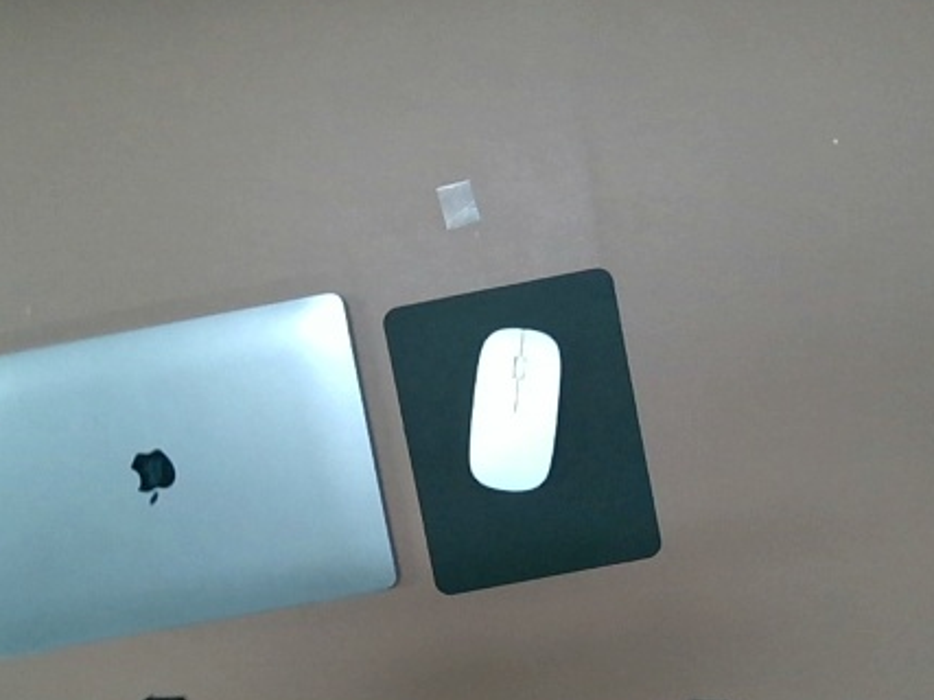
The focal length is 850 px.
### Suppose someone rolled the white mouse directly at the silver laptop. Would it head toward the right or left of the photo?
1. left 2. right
1. left

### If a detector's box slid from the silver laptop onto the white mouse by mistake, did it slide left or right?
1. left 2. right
2. right

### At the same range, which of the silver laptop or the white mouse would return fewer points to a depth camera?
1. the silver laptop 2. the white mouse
2. the white mouse

